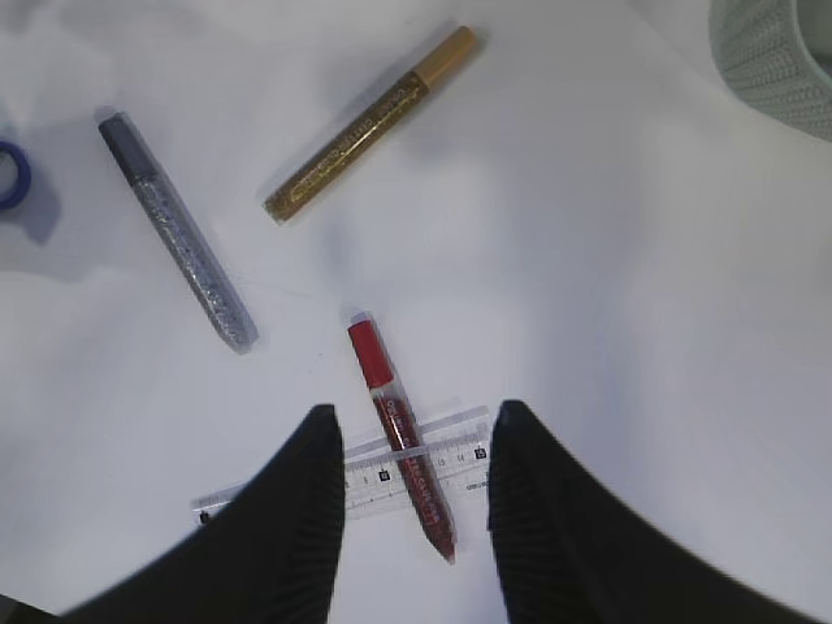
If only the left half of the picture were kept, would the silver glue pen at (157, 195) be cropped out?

no

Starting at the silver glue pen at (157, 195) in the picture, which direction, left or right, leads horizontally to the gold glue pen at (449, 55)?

right

